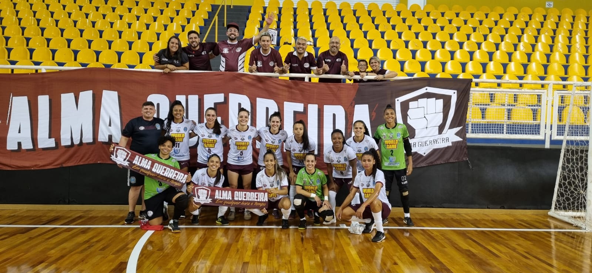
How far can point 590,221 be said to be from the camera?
577 cm

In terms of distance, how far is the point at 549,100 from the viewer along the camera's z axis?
22.0ft

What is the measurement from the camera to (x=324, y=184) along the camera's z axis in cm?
578

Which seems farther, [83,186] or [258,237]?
[83,186]

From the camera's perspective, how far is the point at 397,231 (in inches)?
219

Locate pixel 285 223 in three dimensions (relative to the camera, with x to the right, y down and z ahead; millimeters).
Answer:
(-148, 1220, 5594)

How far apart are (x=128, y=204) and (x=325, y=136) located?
3.25 metres

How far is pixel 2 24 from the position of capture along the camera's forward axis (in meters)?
10.7

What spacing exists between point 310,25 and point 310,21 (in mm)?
496

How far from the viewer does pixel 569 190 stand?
265 inches

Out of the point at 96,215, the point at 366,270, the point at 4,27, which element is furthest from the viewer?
the point at 4,27

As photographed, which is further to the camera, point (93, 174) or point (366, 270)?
point (93, 174)

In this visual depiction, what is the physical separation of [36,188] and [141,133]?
7.41 ft

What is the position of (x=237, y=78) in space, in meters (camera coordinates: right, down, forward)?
(-0.94, -0.94, 6.42)

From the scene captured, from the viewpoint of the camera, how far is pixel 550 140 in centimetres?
697

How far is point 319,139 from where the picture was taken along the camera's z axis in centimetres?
651

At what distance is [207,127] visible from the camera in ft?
19.4

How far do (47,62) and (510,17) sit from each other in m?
14.0

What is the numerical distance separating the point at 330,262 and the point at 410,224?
7.15 ft

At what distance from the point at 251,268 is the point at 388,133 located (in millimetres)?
3045

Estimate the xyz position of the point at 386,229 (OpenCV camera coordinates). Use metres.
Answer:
(1.28, 1.32, 5.63)

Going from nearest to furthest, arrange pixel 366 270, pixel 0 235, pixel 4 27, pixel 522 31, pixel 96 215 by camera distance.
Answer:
pixel 366 270 → pixel 0 235 → pixel 96 215 → pixel 4 27 → pixel 522 31
